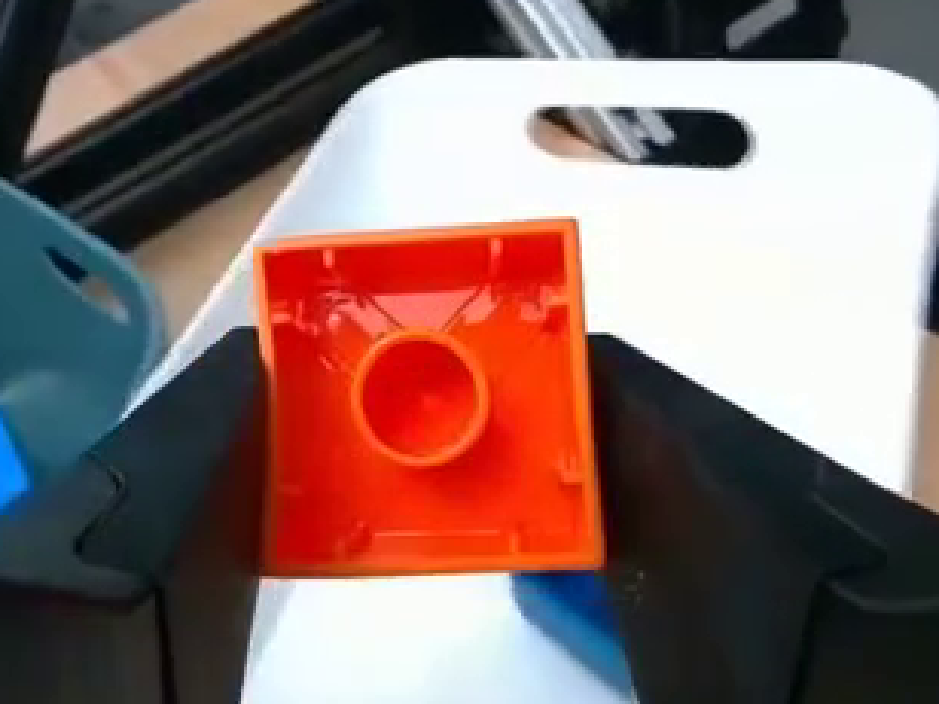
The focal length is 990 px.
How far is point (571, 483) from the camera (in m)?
0.086
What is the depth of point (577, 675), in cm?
21.1
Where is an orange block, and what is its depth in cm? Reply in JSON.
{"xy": [431, 467], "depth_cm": 8.3}
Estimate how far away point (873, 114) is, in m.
0.225
